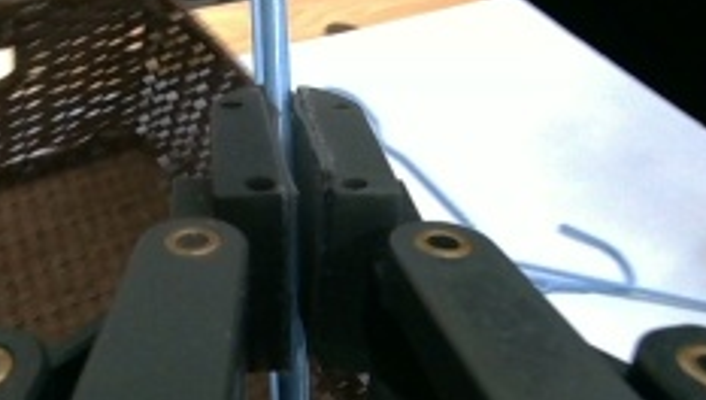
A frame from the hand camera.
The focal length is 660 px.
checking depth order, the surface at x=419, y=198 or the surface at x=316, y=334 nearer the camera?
the surface at x=316, y=334

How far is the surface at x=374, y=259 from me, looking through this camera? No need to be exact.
9 centimeters

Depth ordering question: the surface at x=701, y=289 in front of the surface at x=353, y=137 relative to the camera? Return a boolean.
false

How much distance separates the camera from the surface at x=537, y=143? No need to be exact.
60 centimeters

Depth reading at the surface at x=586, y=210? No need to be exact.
55 centimeters

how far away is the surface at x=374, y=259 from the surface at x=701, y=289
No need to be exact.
51 centimeters

